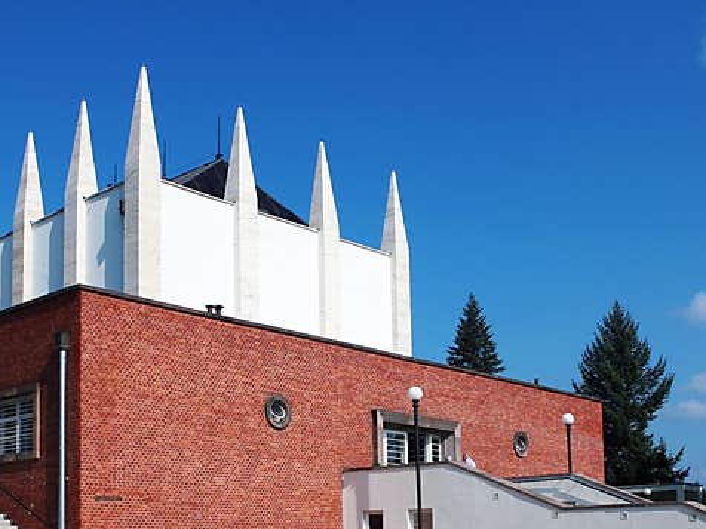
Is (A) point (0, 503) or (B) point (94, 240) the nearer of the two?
(A) point (0, 503)

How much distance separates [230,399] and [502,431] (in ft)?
39.3

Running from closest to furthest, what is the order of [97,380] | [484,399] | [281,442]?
[97,380] < [281,442] < [484,399]

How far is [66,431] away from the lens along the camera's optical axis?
69.2 feet

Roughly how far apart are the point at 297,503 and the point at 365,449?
10.3ft

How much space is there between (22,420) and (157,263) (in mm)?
13498

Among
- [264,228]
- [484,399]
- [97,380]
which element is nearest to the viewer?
[97,380]

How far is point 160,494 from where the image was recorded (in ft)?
72.3

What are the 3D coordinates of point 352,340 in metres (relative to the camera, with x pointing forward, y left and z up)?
(42.02, 0.03, -3.06)

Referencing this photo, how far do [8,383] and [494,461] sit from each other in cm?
1574

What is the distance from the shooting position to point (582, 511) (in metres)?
21.6

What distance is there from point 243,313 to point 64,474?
17.3 meters

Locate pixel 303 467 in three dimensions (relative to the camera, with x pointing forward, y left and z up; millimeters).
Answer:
(25703, 1239, -5055)

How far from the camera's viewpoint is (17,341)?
23.1 m

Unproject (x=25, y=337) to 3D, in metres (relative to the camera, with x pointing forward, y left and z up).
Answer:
(22.81, 7.13, -1.60)

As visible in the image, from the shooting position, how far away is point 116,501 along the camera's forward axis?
69.2ft

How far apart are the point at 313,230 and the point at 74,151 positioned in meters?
9.61

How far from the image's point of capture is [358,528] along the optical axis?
86.1 feet

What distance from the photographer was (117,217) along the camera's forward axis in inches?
1460

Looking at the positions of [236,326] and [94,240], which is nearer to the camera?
[236,326]

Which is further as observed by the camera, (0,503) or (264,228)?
(264,228)

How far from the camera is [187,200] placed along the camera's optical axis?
37667mm

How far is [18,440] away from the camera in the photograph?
22587 mm
